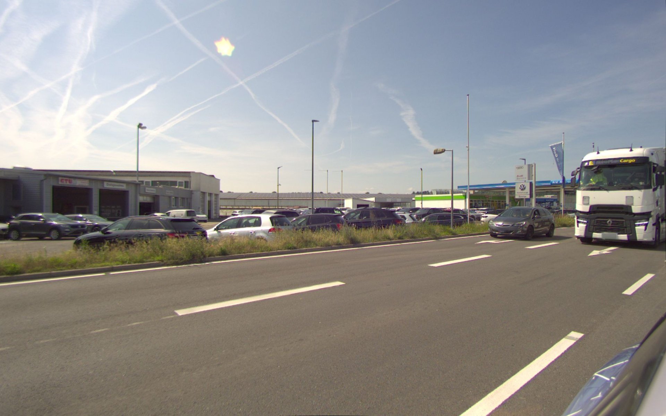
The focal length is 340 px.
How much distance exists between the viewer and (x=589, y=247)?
1265cm

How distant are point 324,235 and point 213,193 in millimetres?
57747

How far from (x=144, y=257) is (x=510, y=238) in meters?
14.6

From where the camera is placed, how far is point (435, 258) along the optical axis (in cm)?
960

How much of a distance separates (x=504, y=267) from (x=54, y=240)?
22690 mm

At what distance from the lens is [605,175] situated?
14598mm

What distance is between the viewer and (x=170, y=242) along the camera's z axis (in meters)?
8.63

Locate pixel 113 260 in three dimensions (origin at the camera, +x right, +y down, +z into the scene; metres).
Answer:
(-4.71, 1.19, 7.54)

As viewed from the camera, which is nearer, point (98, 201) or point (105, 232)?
point (105, 232)

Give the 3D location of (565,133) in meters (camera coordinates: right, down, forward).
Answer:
(20.63, -5.86, 29.93)

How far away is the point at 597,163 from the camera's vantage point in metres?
14.0

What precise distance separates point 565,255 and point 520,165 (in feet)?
62.4

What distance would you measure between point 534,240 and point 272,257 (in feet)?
39.0

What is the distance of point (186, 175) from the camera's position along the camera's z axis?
55200 millimetres

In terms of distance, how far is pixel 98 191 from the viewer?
3503 centimetres

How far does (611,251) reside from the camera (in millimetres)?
11551

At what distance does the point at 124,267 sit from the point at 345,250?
5.82 m

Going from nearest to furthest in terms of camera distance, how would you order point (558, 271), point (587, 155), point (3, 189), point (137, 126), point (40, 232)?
point (558, 271), point (587, 155), point (40, 232), point (3, 189), point (137, 126)

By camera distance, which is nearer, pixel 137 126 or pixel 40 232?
pixel 40 232

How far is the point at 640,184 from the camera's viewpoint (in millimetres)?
12855

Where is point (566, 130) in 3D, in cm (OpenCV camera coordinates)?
(2070, -613, 2995)

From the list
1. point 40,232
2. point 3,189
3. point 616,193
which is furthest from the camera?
point 3,189

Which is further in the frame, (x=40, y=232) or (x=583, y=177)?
(x=40, y=232)
